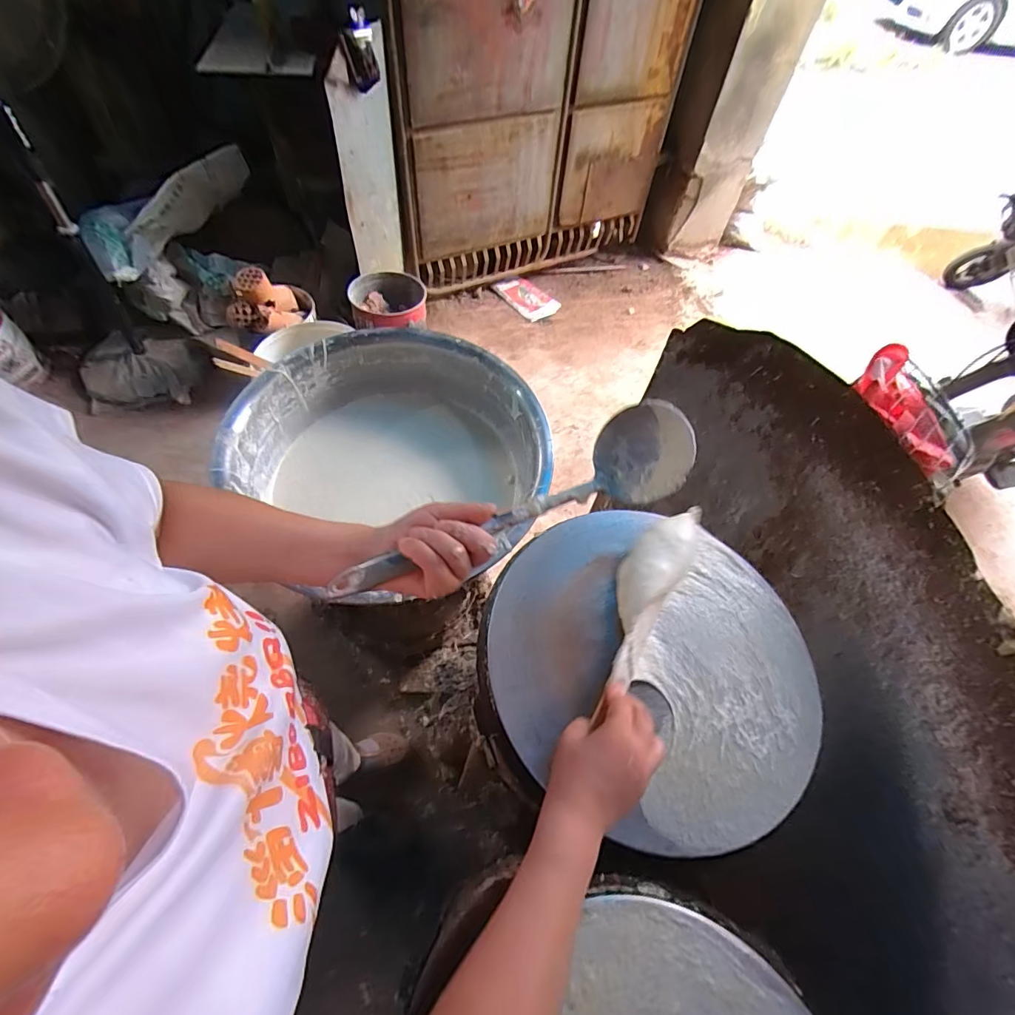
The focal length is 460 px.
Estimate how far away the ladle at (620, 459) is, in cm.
40.6
